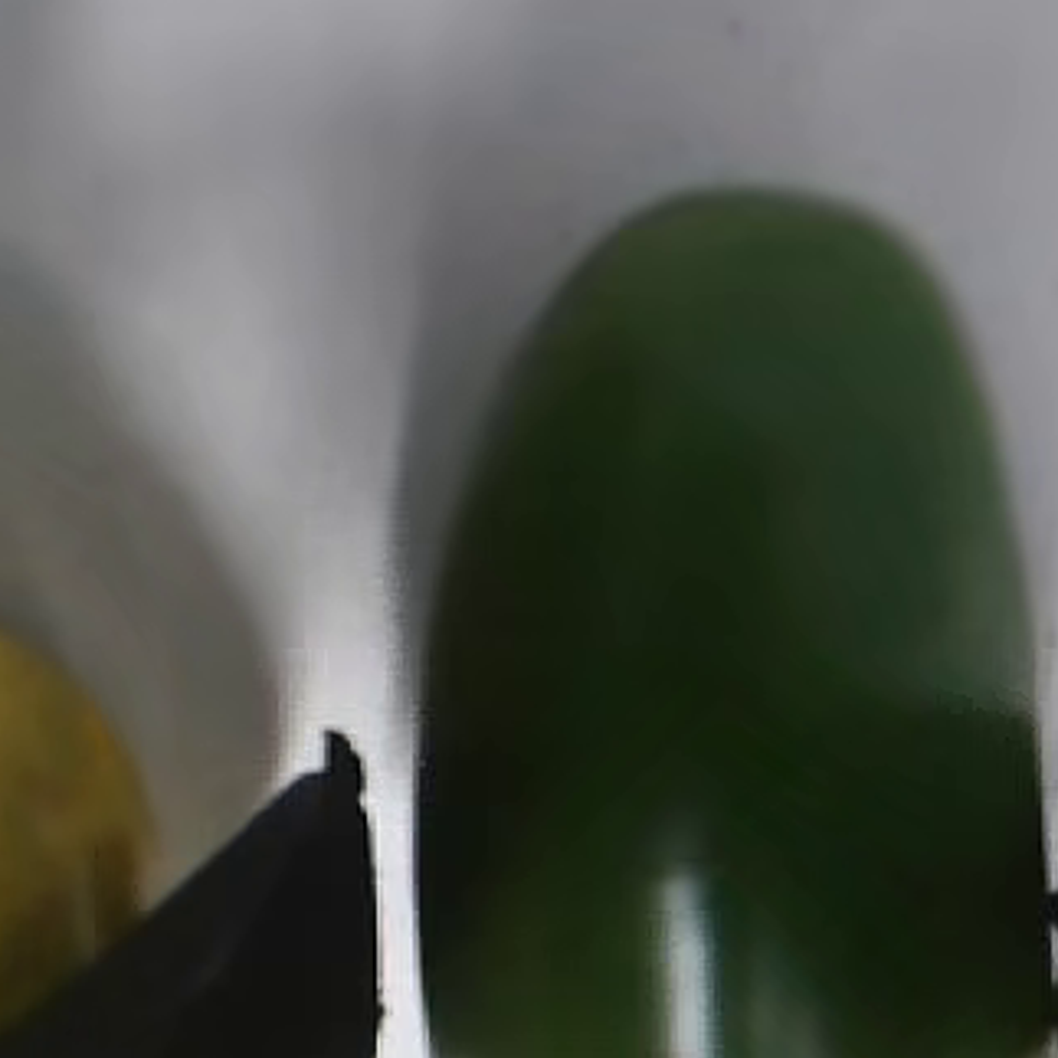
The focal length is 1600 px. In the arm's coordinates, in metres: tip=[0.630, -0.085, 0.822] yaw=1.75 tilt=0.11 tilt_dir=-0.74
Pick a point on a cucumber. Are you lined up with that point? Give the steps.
Cucumber: pixel (728, 627)
Spot straight below the gripper: (715, 874)
Gap right in the picture ≈ 0.001 m
Gap up in the picture ≈ 0.023 m
Picture right, in the arm's axes = (cos(yaw), sin(yaw)) = (cos(1.75), sin(1.75)) = (-0.178, 0.984)
Picture up, in the arm's axes = (-sin(yaw), cos(yaw)) = (-0.984, -0.178)
Move = gap right × picture right + gap up × picture up = 0.001 × (-0.178, 0.984) + 0.023 × (-0.984, -0.178) = (-0.023, -0.003) m
Target = tip + move = (0.630, -0.085) + (-0.023, -0.003) = (0.607, -0.088) m
Length of the move = √((-0.023)² + (-0.003)²) = 0.023 m
Lined up (within 0.02 m)? 0.023 ≥ 0.02, so no
